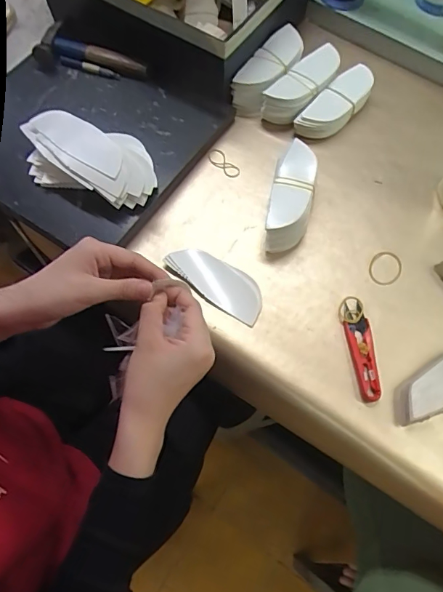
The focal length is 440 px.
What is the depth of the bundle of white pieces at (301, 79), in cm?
62.7
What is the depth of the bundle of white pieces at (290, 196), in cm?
56.3
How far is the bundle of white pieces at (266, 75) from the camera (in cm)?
63.8
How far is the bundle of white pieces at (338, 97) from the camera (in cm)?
62.4
